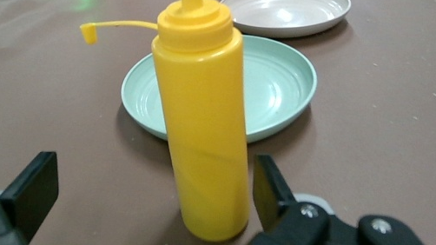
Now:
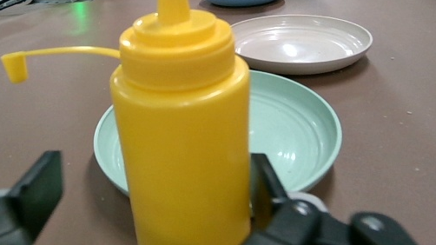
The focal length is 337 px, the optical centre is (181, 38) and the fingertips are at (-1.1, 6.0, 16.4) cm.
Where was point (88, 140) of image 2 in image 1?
[114, 96]
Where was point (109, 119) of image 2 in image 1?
[132, 77]
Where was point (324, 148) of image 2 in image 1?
[303, 92]
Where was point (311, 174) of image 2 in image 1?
[293, 111]
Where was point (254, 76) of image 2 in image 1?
[248, 40]
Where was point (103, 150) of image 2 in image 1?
[129, 101]
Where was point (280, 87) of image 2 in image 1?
[270, 48]
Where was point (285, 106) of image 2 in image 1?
[273, 63]
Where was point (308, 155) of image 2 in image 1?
[291, 98]
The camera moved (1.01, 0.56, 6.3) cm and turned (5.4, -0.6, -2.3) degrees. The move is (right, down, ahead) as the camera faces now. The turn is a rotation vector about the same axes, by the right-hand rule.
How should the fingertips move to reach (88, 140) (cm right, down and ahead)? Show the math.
Same point in image 1: (114, 96)
Lens distortion: small
Corrected for the turn = (114, 96) rotated by (-5.4, 0.6, 2.3) degrees = (113, 126)
Parallax in x = 113 - 88 = 25 px
Pixels from centre = 113 - 181 = -68 px
Depth = (focal length · move right - pixels from centre · move ahead) / parallax = (337 · 1.01 - (-68) · 6.3) / 25 = (340.37 - (-428.4)) / 25 = 768.77 / 25 = 30.8 cm
Right of the camera = (x - centre x) · depth / focal length = (88 - 181) · 30.8 / 337 = -8.5 cm
Down from the camera = (y - centre y) · depth / focal length = (140 - 38) · 30.8 / 337 = 9.3 cm
From the fingertips = (right, down, depth) - fingertips = (-8.5, 9.3, 30.8) - (-1.1, 6.0, 16.4) = (-7.4, 3.3, 14.4) cm
Between the fingers? no
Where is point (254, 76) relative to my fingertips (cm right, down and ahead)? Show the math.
Same point in image 1: (248, 40)
Lens distortion: small
Corrected for the turn = (248, 40) rotated by (-5.4, 0.6, 2.3) degrees = (251, 75)
Parallax in x = 251 - 254 = -3 px, too small to triangulate
Depth ≈ 35.6 cm
Right of the camera = (x - centre x) · depth / focal length = (254 - 181) · 35.6 / 337 = 7.7 cm
Down from the camera = (y - centre y) · depth / focal length = (76 - 38) · 35.6 / 337 = 4.0 cm
From the fingertips = (right, down, depth) - fingertips = (7.7, 4.0, 35.6) - (-1.1, 6.0, 16.4) = (8.8, -2.0, 19.2) cm
Between the fingers? no
